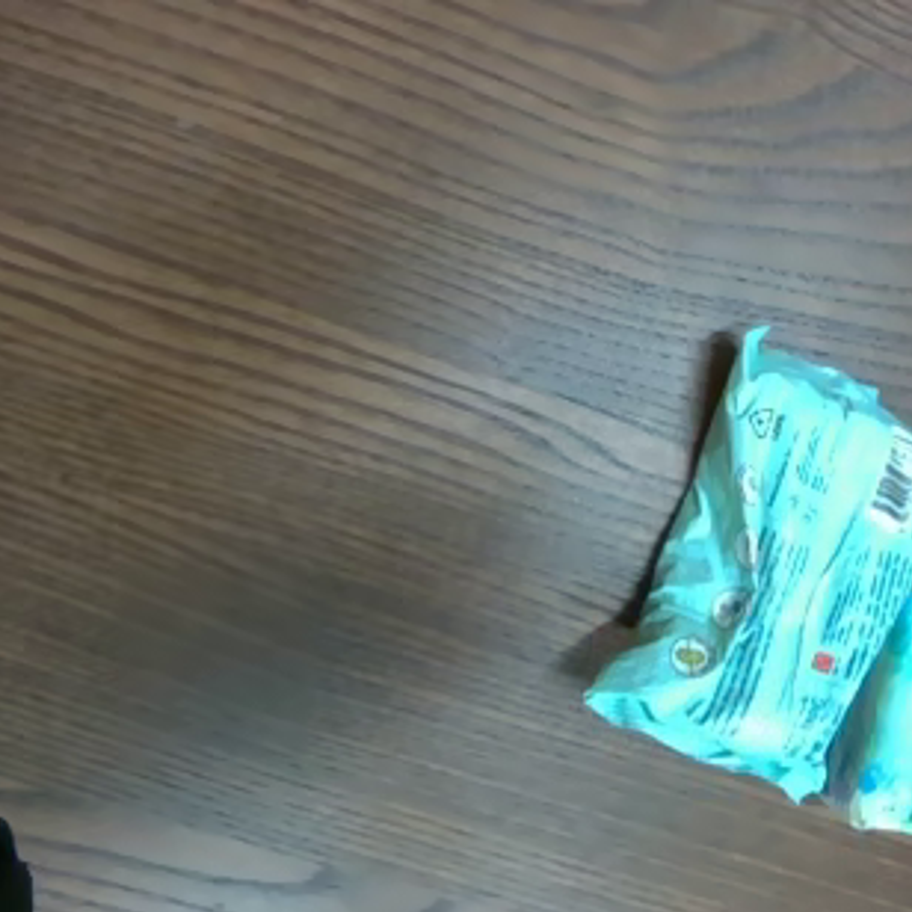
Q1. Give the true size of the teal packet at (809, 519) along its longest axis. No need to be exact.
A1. 12cm

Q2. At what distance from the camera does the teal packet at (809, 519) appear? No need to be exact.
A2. 27cm

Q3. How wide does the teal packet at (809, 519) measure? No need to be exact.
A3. 7cm

